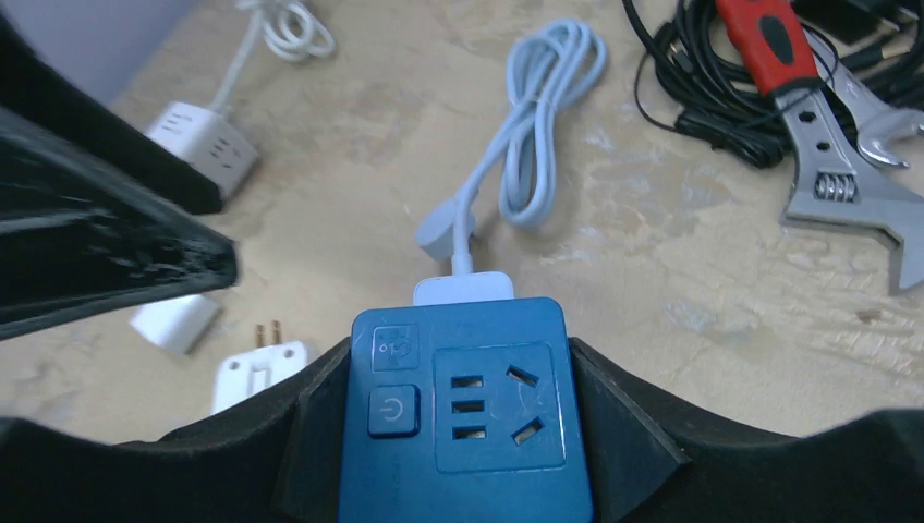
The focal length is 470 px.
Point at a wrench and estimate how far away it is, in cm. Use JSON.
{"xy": [887, 124], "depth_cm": 24.7}
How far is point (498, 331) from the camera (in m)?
0.12
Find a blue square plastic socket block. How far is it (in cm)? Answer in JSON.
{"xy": [463, 444], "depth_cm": 11.2}
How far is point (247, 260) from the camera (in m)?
0.36
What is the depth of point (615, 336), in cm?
25.7
